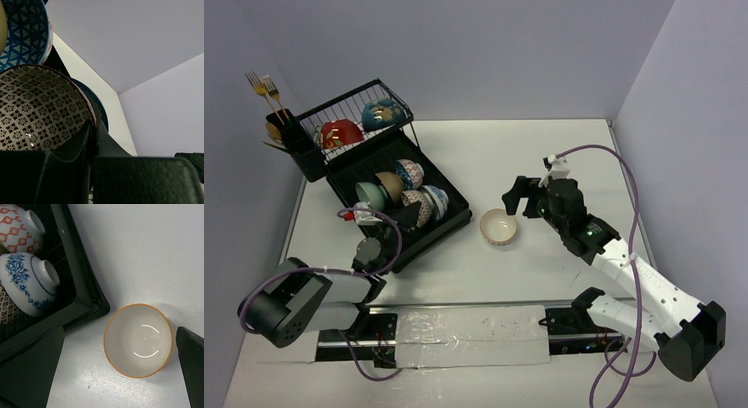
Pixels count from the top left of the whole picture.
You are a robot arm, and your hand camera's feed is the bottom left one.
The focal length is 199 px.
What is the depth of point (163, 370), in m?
0.328
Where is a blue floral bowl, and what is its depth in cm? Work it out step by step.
Position in the image: (28, 281)
Opposite edges: (3, 254), (51, 302)
Size in pixels = √((51 - 3)² + (302 - 254)²) = 68 px
Real size ≈ 10.4 cm
Distance from the camera = focal length · real size / size in pixels = 199 · 10.4 / 68 = 30.4 cm
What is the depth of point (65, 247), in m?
0.335
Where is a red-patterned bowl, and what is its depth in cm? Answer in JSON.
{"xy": [13, 228], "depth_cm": 34.7}
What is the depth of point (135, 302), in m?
0.376
